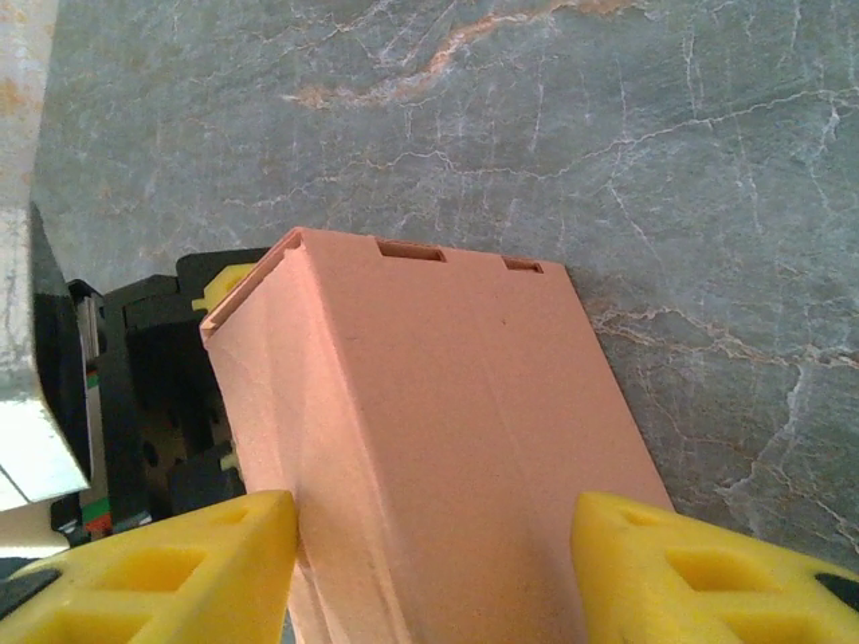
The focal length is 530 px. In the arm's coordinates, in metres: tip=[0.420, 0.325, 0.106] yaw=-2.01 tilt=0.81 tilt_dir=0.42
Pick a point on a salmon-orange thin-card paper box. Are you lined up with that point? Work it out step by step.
Salmon-orange thin-card paper box: at (427, 392)
Going straight down, the gripper lands at: (437, 514)
Gap right in the image ≈ -0.004 m
Gap up in the image ≈ 0.021 m
Image right, in the arm's axes = (cos(yaw), sin(yaw)) = (cos(-2.01), sin(-2.01)) = (-0.425, -0.905)
Image up, in the arm's axes = (-sin(yaw), cos(yaw)) = (0.905, -0.425)
Move = gap right × image right + gap up × image up = -0.004 × (-0.425, -0.905) + 0.021 × (0.905, -0.425) = (0.021, -0.005) m
New position = tip + move = (0.420, 0.325) + (0.021, -0.005) = (0.441, 0.320) m
Distance to move = √(0.021² + (-0.005)²) = 0.022 m
Lined up (within 0.02 m)? 0.022 ≥ 0.02, so no
